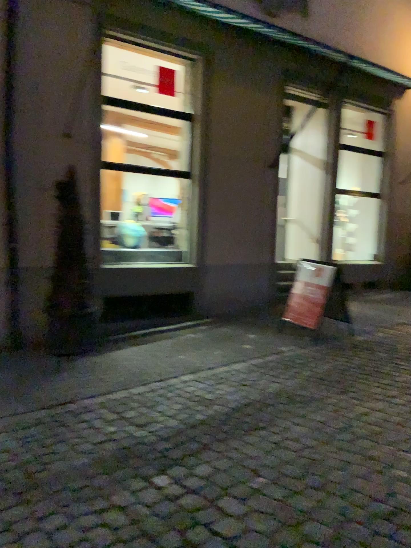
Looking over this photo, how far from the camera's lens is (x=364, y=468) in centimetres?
266

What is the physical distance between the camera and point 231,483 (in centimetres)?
258

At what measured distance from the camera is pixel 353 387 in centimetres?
408

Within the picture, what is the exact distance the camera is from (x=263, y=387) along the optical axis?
419 centimetres

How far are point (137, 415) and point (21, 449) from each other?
886mm

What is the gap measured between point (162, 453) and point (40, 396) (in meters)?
1.65

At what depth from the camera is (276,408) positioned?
3660 millimetres

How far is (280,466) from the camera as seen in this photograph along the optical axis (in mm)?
2730

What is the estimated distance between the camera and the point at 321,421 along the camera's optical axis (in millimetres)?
3361

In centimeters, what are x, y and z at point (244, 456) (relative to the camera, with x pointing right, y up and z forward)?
(25, -120, 290)

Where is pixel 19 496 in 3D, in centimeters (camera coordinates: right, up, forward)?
(-103, -127, 253)

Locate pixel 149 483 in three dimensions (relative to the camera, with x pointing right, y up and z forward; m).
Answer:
(-0.32, -1.24, 2.62)

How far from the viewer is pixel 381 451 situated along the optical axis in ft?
9.38

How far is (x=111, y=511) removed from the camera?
92.8 inches
